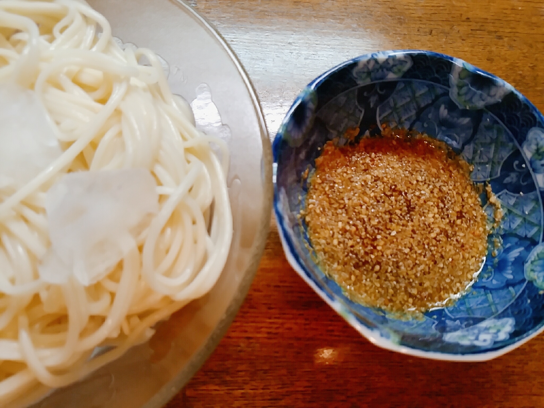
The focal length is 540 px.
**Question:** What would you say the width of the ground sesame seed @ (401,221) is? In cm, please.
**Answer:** 7.6

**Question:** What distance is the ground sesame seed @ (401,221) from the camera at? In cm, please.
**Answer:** 21.0

